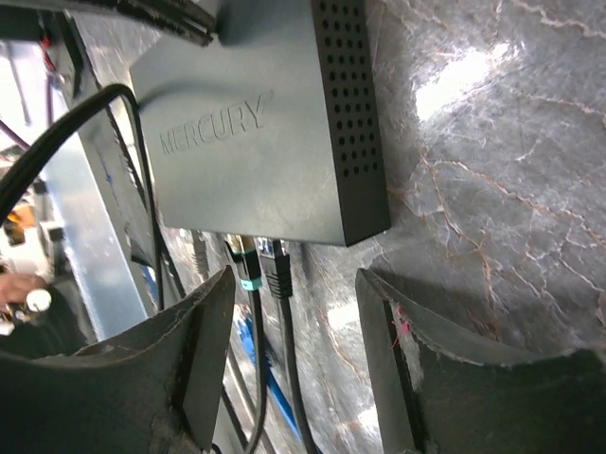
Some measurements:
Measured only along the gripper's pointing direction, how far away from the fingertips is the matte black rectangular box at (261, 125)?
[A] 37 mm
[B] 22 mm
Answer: [A]
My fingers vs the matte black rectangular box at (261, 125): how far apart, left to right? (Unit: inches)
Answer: left 0.5 in
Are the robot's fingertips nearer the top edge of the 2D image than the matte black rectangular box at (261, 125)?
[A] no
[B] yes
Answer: [A]
